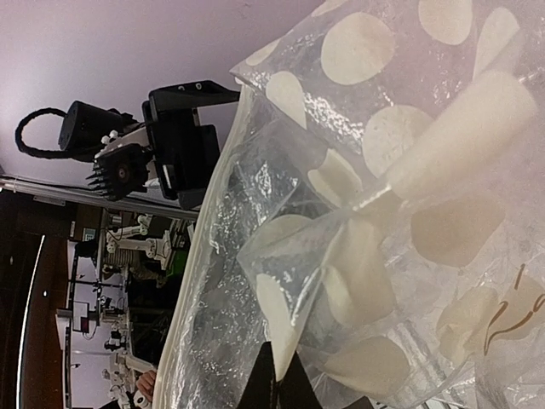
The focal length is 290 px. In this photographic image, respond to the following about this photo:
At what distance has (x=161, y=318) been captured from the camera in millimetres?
3270

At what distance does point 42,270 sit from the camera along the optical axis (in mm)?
3281

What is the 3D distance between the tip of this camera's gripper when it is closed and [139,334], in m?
3.682

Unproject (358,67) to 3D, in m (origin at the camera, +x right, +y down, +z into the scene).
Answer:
(0.045, -0.071, 0.138)

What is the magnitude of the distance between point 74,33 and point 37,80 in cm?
14.1

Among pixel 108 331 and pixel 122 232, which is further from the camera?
pixel 108 331

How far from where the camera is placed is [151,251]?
4.375 feet

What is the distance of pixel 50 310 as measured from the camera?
3.039 meters

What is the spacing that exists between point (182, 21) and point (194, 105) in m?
0.465

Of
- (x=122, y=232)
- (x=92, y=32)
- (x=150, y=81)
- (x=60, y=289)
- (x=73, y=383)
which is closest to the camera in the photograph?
(x=92, y=32)

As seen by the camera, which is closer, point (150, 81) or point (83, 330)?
point (150, 81)

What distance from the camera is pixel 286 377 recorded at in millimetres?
68

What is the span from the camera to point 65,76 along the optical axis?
0.498 meters

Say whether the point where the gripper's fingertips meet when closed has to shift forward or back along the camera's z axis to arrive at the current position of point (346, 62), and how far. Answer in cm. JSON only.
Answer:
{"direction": "forward", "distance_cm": 4.7}

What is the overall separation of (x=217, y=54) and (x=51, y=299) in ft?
14.126

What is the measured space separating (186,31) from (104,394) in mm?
3760

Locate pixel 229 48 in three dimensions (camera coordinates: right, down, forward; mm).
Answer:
(-105, -363, 615)

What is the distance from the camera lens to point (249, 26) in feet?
1.950

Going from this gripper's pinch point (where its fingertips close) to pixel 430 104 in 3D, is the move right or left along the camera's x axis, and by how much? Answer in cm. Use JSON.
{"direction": "right", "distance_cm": 7.7}

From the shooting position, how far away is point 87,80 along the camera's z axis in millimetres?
528

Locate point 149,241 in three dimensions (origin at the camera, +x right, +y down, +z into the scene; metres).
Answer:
(-0.620, 0.192, 1.351)

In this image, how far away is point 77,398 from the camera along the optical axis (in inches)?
90.78

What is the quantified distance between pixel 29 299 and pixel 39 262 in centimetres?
61.9

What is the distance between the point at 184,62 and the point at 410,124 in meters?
0.616

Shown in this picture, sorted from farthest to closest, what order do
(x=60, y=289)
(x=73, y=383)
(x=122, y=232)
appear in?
(x=60, y=289), (x=73, y=383), (x=122, y=232)

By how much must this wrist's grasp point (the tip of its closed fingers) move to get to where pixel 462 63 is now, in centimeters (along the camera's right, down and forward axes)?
(10.0, -12.7, 2.7)

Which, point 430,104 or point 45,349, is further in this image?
point 45,349
